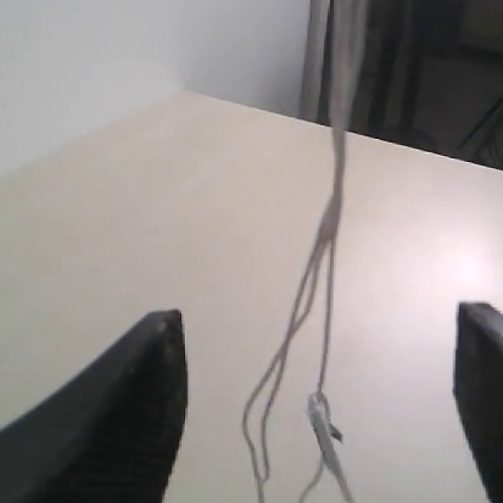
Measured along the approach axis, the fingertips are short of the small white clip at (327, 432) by 22.8 centimetres.
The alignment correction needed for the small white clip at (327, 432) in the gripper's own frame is 0.9 centimetres right and 23.0 centimetres down.
